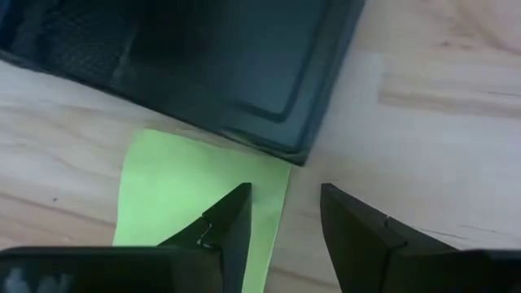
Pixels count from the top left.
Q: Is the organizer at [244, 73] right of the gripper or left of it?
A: Confirmed: left.
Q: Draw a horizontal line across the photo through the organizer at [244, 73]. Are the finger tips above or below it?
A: The finger tips appear below the organizer at [244, 73] in the photo.
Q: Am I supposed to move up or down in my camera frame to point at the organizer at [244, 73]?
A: Should be up.
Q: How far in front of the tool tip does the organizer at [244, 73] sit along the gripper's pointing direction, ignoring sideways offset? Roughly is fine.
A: Around 1 cm forward.
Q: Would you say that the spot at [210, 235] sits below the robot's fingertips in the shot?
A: Yes.
